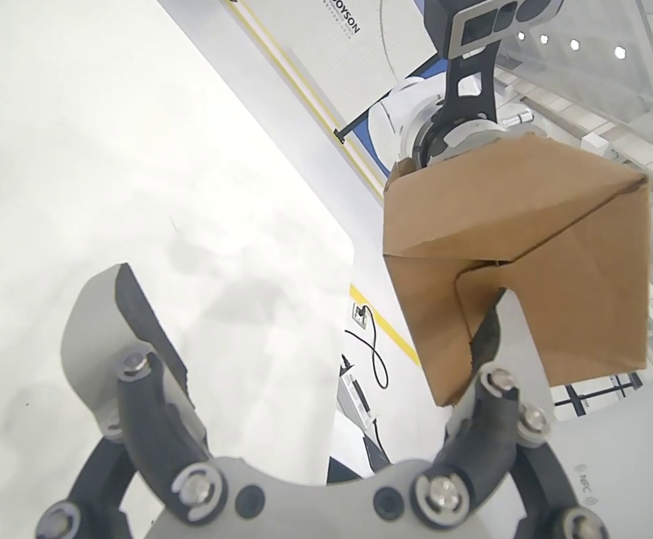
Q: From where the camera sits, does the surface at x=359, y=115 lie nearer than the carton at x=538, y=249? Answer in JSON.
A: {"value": false}
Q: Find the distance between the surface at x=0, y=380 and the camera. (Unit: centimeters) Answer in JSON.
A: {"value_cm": 18.1}
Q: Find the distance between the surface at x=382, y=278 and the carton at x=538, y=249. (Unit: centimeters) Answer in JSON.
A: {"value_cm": 228.4}
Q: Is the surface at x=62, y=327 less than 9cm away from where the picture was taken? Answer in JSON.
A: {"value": false}
